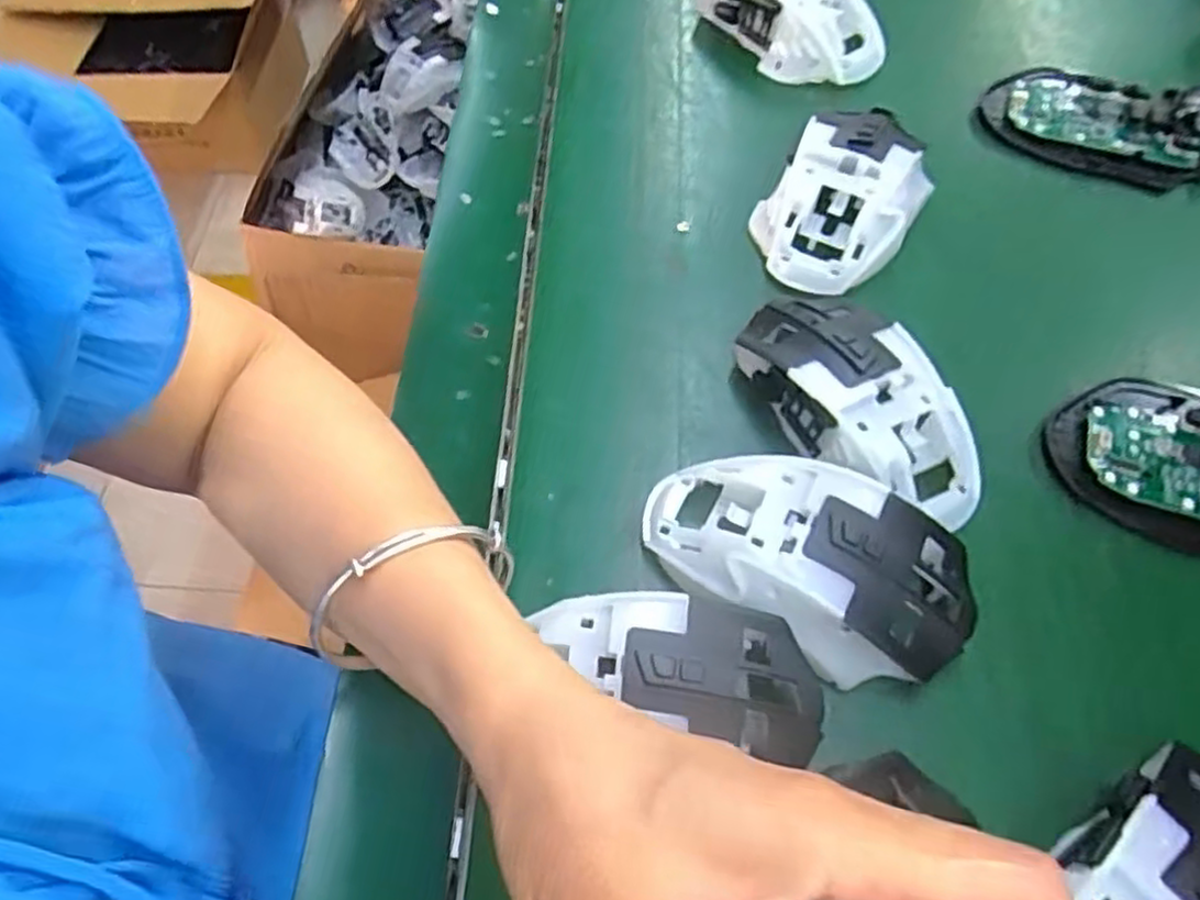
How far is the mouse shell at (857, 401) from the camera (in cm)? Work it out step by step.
Edges: (734, 342), (980, 467)
Actual size ≈ 11.1 cm
Apparent size = √((980 - 734)² + (467 - 342)²) = 276 px
Focal length ≈ 780 px
Depth = focal length · actual size / apparent size = 780 · 11.1 / 276 = 31.4 cm
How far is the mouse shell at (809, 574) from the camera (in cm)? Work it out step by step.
Edges: (679, 470), (957, 657)
Actual size ≈ 12.2 cm
Apparent size = √((957 - 679)² + (657 - 470)²) = 335 px
Depth = focal length · actual size / apparent size = 780 · 12.2 / 335 = 28.4 cm
